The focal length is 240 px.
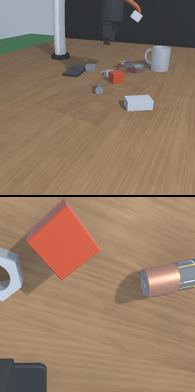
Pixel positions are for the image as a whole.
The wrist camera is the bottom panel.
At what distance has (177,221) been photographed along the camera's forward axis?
219 millimetres

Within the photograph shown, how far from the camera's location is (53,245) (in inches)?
6.74

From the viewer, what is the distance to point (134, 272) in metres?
0.233

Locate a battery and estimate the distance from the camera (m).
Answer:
[173, 277], 0.215 m

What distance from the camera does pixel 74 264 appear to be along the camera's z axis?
18.0 cm

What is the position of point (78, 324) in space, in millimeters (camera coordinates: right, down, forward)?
(-21, 33, 250)

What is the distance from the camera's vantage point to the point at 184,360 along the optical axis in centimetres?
30.2

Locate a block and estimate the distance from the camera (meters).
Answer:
(62,240), 0.171 meters

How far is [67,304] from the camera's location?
0.237m

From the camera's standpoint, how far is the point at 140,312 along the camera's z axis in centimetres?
25.6

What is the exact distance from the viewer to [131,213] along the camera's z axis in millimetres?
209
